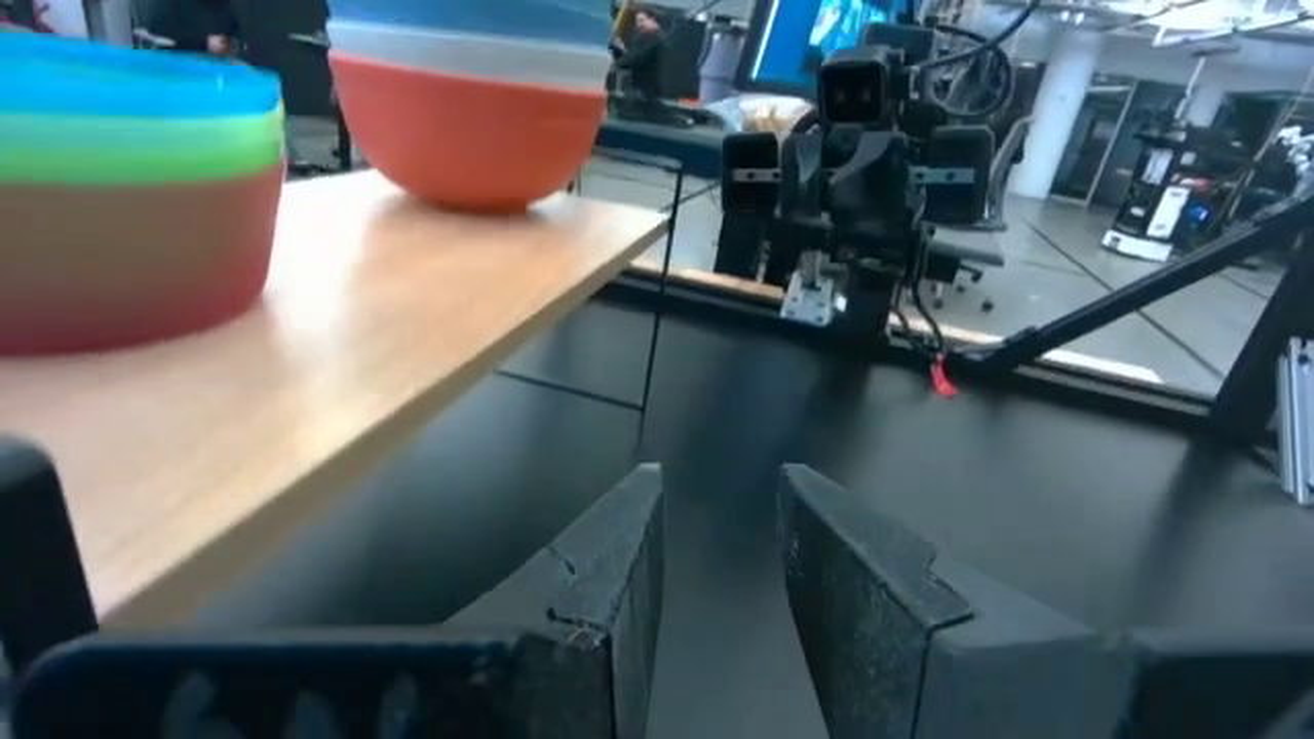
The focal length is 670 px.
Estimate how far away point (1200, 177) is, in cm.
422.8
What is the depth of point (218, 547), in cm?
12.2
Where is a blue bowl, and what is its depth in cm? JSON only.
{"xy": [70, 79], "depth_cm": 14.5}
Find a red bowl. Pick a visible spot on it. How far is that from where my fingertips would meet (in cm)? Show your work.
Where the fingertips would meet: at (724, 491), depth ≈ 11.0 cm
Red bowl: at (481, 142), depth ≈ 32.4 cm
Ahead = object depth - fingertip depth = 32.4 - 11.0 = 21.4 cm
Right of the fingertips ≈ -9.9 cm
Down from the fingertips ≈ -13.3 cm
Distance = sqrt(ahead^2 + right^2 + down^2) = sqrt(21.4^2 + (-9.9)^2 + (-13.3)^2) = 27.1 cm
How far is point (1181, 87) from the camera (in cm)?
415.7
